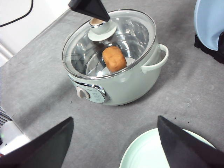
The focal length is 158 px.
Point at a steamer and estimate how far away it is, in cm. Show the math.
Location: (140, 79)
Edges: (70, 80), (155, 39)
Size in pixels = √((155 - 70)² + (80 - 39)²) = 94 px
True size ≈ 21.7 cm
Depth = focal length × true size / size in pixels = 158 × 21.7 / 94 = 36.5 cm
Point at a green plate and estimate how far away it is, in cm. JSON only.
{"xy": [154, 154], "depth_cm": 32.7}
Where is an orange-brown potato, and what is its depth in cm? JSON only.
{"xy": [113, 58], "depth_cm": 40.0}
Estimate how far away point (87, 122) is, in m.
0.428
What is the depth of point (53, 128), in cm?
10.4
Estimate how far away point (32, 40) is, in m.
0.791
